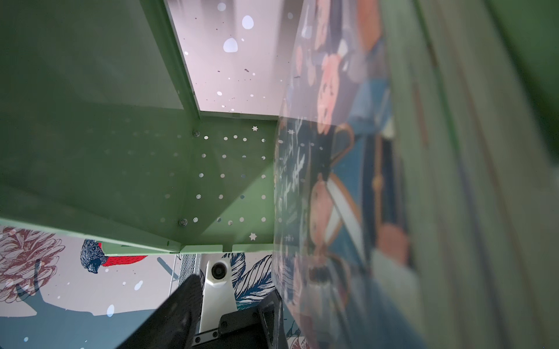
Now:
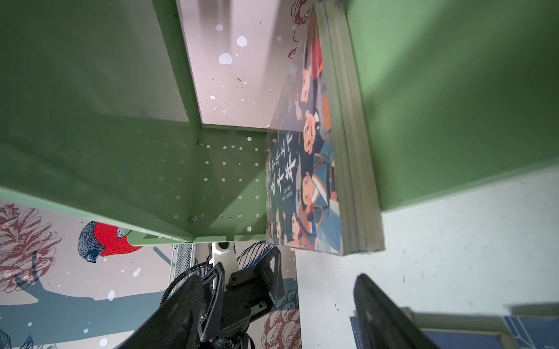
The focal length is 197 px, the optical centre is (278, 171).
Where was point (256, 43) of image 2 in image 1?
[263, 23]
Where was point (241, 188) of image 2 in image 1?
[244, 185]
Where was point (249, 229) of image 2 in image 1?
[253, 236]
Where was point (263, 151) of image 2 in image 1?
[271, 142]
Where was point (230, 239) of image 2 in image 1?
[227, 250]
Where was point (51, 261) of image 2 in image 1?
[52, 270]
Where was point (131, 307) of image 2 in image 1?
[131, 325]
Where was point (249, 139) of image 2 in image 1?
[255, 128]
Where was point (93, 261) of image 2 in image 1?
[95, 271]
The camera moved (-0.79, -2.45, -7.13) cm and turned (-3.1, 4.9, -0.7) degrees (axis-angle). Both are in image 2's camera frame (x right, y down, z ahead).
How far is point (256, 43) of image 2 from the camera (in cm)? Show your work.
Same point in image 1: (263, 23)
Lens distortion: small, but non-square pixels can throw off triangulation
Estimated depth ≈ 43.6 cm
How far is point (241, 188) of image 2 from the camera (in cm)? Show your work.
Same point in image 1: (244, 185)
Lens distortion: small
Without the rotation = (244, 185) rotated by (3.1, -4.9, 0.7) degrees = (226, 174)
Parallax in x = 226 - 241 = -15 px
Pixels from centre = 226 - 278 = -52 px
Depth = (focal length · move right - pixels from centre · move ahead) / parallax = (197 · (-0.79) - (-52) · (-7.13)) / (-15) = (-155.63 - 370.76) / (-15) = -526.39 / (-15) = 35.1 cm
